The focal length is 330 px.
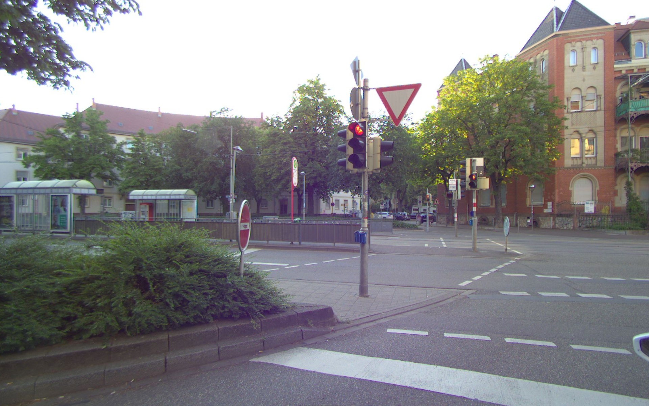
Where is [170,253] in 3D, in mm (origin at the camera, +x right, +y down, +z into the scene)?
(-1972, 578, 4183)

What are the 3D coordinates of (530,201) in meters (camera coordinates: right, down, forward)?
(19.85, -0.33, 32.51)

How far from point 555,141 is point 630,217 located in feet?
25.7

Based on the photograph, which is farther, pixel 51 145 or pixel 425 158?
pixel 51 145

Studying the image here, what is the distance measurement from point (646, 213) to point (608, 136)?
7.44m

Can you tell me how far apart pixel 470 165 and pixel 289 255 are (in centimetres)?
751

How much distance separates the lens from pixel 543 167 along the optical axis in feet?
86.6

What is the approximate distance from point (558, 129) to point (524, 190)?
6.04 m

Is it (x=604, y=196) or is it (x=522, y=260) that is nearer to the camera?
(x=522, y=260)

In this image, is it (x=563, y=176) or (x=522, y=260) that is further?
(x=563, y=176)

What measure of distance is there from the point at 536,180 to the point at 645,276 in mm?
27482

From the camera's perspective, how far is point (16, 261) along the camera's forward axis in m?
3.66

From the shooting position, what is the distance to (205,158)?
37.3 metres

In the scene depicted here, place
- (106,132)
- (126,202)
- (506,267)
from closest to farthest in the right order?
(506,267) < (106,132) < (126,202)

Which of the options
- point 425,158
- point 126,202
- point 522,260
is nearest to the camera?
point 522,260

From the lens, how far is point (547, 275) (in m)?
7.82

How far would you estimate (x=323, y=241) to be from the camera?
13.9 metres

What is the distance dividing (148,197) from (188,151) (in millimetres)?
16848

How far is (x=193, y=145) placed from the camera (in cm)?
4053

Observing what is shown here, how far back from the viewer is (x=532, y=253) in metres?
11.3

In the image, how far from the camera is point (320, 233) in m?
13.1

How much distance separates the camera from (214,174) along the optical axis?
125 ft

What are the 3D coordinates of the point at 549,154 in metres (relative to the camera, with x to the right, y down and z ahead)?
(18.51, -4.09, 27.66)
